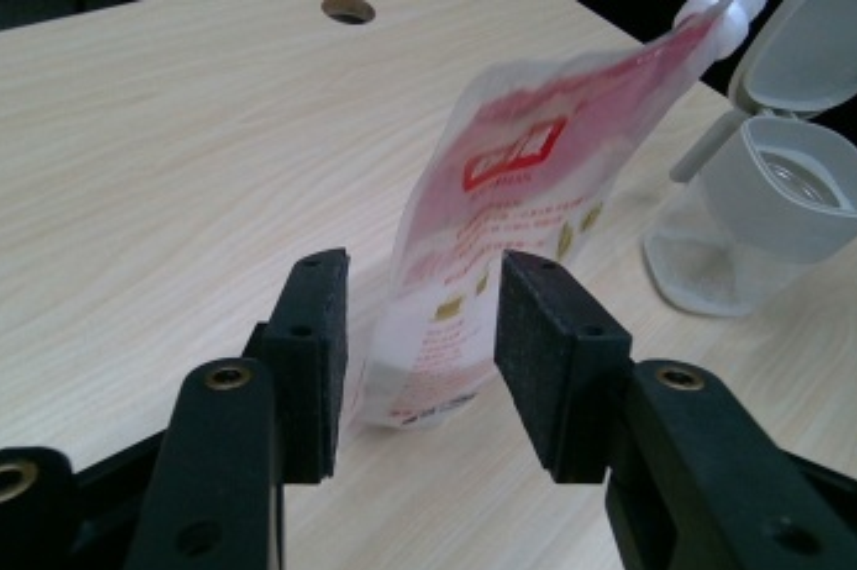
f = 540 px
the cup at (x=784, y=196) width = 0.087 m
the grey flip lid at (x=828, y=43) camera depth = 0.285 m
